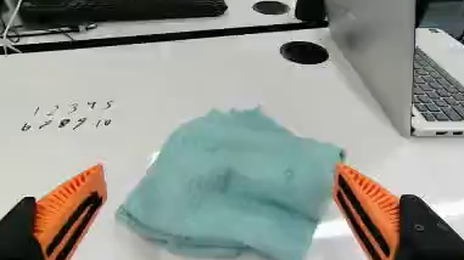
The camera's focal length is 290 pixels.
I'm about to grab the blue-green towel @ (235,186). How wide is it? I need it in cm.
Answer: 16.7 cm.
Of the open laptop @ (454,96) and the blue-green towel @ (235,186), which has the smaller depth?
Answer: The blue-green towel.
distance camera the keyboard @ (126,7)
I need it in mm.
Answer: 628 mm.
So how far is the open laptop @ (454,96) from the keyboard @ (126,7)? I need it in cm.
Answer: 61.3 cm.
